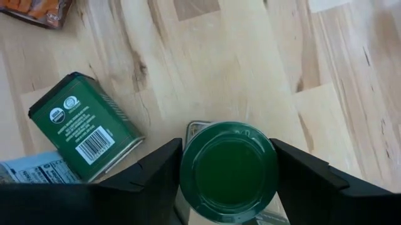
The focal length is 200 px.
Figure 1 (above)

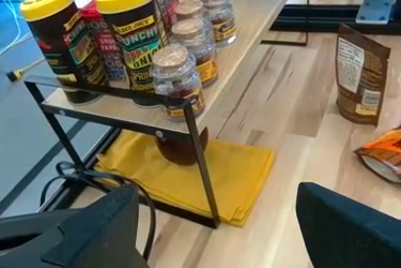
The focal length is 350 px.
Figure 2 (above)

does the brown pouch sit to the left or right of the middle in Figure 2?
Right

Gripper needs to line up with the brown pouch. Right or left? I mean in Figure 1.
Left

